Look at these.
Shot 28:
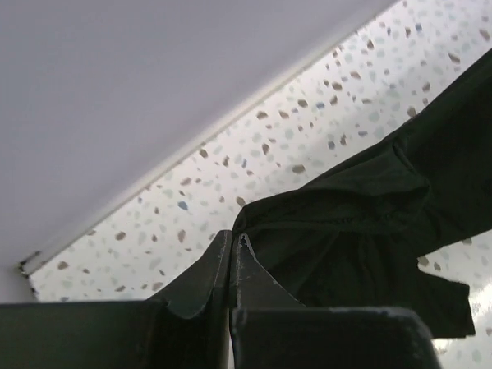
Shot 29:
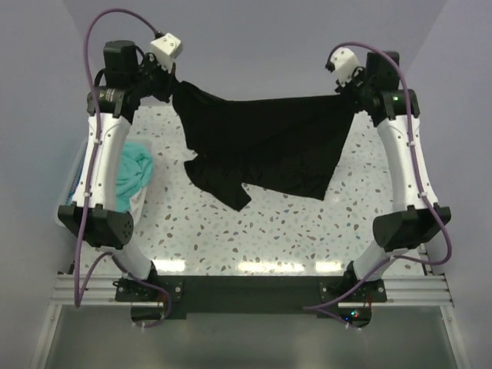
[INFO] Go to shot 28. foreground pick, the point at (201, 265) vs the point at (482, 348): The point at (201, 265)
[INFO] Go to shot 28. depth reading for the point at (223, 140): 591 mm
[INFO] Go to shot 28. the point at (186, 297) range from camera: 76 mm
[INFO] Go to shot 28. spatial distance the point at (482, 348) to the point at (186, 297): 512 mm
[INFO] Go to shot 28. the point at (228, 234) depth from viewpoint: 137 mm
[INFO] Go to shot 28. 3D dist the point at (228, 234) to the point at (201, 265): 37 mm
